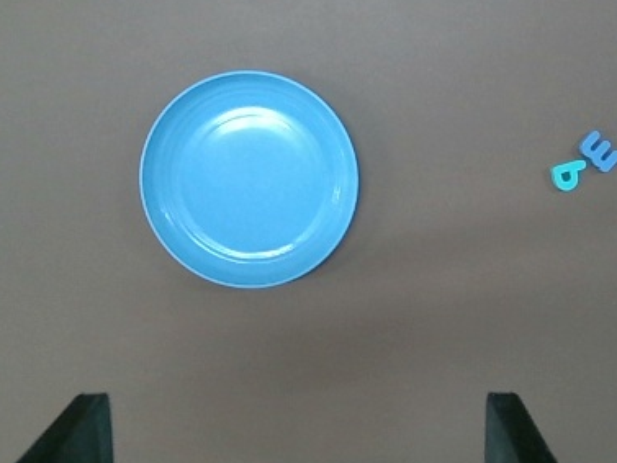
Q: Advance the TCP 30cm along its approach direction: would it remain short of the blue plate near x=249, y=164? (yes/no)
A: Yes.
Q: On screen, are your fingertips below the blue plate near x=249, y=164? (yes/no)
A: Yes.
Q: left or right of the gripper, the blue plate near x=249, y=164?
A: Left.
